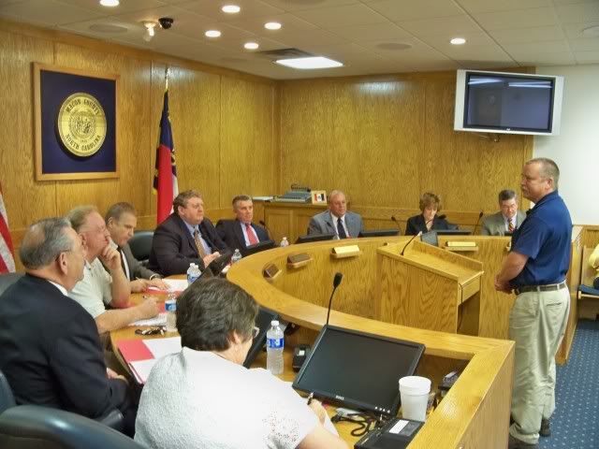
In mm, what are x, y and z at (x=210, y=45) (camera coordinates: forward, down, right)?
(5527, -1682, -839)

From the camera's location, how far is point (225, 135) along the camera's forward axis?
702 cm

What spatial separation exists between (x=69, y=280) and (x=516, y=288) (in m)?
2.31

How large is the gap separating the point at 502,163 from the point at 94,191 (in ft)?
14.6

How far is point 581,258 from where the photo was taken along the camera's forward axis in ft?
19.0

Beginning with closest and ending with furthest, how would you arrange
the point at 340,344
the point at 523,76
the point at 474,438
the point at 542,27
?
1. the point at 474,438
2. the point at 340,344
3. the point at 542,27
4. the point at 523,76

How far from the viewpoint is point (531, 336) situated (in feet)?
10.3

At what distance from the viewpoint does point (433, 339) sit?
6.63 feet

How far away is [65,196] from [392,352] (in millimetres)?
4041

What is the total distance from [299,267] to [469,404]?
2451mm

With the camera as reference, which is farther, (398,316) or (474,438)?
(398,316)

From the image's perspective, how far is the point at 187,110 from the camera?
6.40 metres

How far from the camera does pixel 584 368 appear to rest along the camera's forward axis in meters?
4.50

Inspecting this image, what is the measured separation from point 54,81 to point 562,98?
16.9 ft

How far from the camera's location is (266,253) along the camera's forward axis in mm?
3861

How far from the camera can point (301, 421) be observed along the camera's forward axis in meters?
1.29

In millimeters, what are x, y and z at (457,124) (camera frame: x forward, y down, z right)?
(6387, -1081, 1710)

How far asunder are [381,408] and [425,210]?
3974 millimetres

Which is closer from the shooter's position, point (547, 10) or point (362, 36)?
point (547, 10)

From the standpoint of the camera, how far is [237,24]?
15.3 ft

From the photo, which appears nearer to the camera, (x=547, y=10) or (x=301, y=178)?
(x=547, y=10)

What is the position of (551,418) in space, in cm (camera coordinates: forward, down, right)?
(358, 118, 153)

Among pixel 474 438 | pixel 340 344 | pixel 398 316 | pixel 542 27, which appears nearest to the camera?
pixel 474 438
